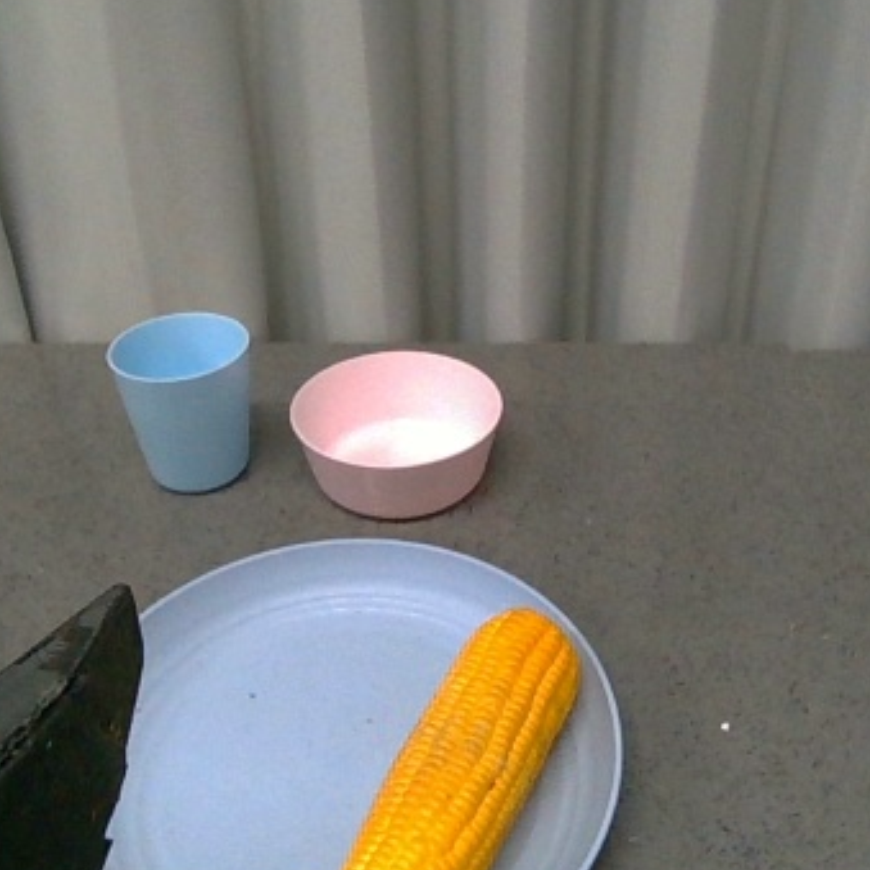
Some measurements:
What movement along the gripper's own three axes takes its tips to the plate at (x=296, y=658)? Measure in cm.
Left 8.2 cm, down 27.3 cm, forward 26.4 cm
